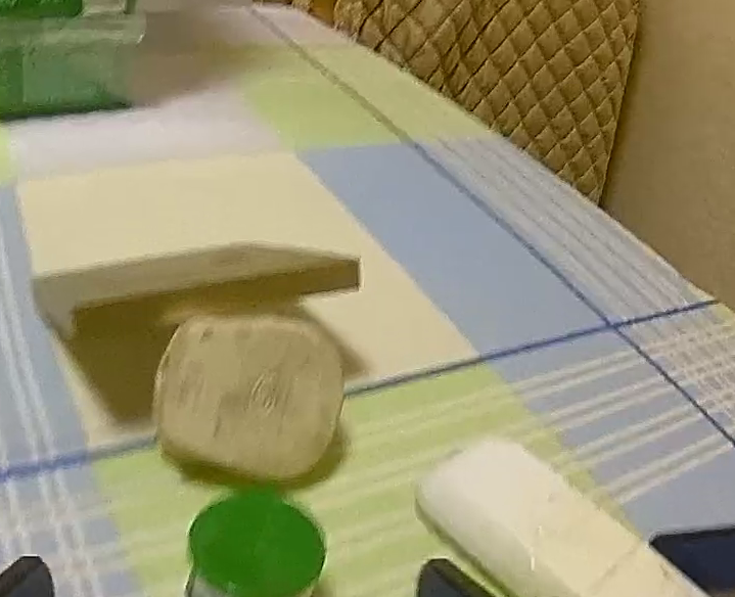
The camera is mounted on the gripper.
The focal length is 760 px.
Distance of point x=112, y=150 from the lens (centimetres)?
36.3
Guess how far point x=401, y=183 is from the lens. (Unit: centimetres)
39.0
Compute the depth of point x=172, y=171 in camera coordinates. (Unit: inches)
14.0
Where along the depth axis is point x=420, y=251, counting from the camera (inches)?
13.2
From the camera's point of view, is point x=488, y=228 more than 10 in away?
yep
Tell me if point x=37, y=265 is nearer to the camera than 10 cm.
nope
